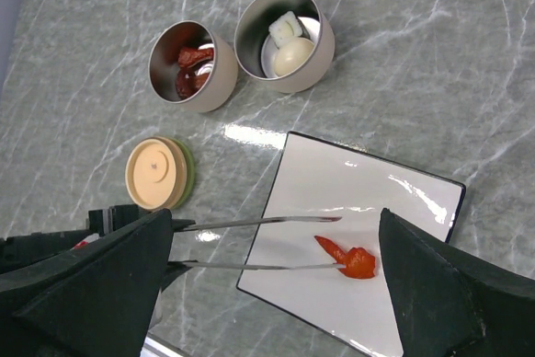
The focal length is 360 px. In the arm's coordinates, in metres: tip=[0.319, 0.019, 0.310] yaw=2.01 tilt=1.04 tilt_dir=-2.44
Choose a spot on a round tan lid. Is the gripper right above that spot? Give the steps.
Round tan lid: at (152, 168)
Going straight down, the gripper lands at: (392, 215)
Gap right in the picture ~ -0.341 m
Gap up in the picture ~ 0.071 m
Picture right, in the arm's axes = (cos(yaw), sin(yaw)) = (cos(2.01), sin(2.01)) = (-0.425, 0.905)
Picture up, in the arm's axes = (-sin(yaw), cos(yaw)) = (-0.905, -0.425)
Move = gap right * picture right + gap up * picture up = -0.341 * (-0.425, 0.905) + 0.071 * (-0.905, -0.425) = (0.081, -0.339) m
Target = tip + move = (0.319, 0.019) + (0.081, -0.339) = (0.400, -0.320) m
Length of the move = sqrt(0.081**2 + (-0.339)**2) = 0.349 m
Lined up (within 0.02 m)? 0.349 >= 0.02, so no
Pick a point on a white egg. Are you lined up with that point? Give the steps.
White egg: at (292, 55)
Going straight down, the gripper lands at: (392, 215)
Gap right in the picture ~ -0.104 m
Gap up in the picture ~ 0.196 m
Picture right, in the arm's axes = (cos(yaw), sin(yaw)) = (cos(2.01), sin(2.01)) = (-0.425, 0.905)
Picture up, in the arm's axes = (-sin(yaw), cos(yaw)) = (-0.905, -0.425)
Move = gap right * picture right + gap up * picture up = -0.104 * (-0.425, 0.905) + 0.196 * (-0.905, -0.425) = (-0.133, -0.177) m
Target = tip + move = (0.319, 0.019) + (-0.133, -0.177) = (0.186, -0.158) m
Length of the move = sqrt((-0.133)**2 + (-0.177)**2) = 0.221 m
Lined up (within 0.02 m)? 0.221 >= 0.02, so no
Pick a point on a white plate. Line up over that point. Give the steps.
White plate: at (323, 178)
Going straight down, the gripper lands at: (392, 215)
Gap right in the picture ~ -0.078 m
Gap up in the picture ~ 0.046 m
Picture right, in the arm's axes = (cos(yaw), sin(yaw)) = (cos(2.01), sin(2.01)) = (-0.425, 0.905)
Picture up, in the arm's axes = (-sin(yaw), cos(yaw)) = (-0.905, -0.425)
Move = gap right * picture right + gap up * picture up = -0.078 * (-0.425, 0.905) + 0.046 * (-0.905, -0.425) = (-0.008, -0.090) m
Target = tip + move = (0.319, 0.019) + (-0.008, -0.090) = (0.311, -0.071) m
Length of the move = sqrt((-0.008)**2 + (-0.090)**2) = 0.090 m
Lined up before the move (within 0.02 m)? 0.090 >= 0.02, so no
